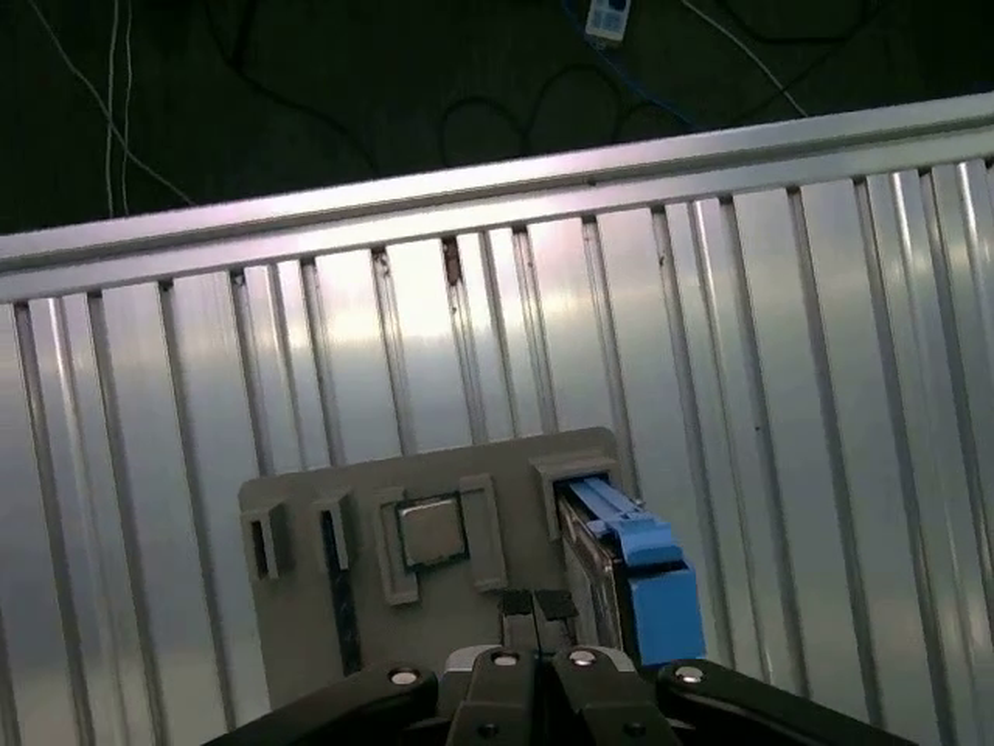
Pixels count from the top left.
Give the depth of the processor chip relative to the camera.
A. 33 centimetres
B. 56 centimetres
A. 33 centimetres
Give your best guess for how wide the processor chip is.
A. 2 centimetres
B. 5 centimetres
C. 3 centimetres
C. 3 centimetres
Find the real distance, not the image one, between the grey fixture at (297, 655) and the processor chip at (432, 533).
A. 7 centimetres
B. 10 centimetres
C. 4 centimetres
B. 10 centimetres
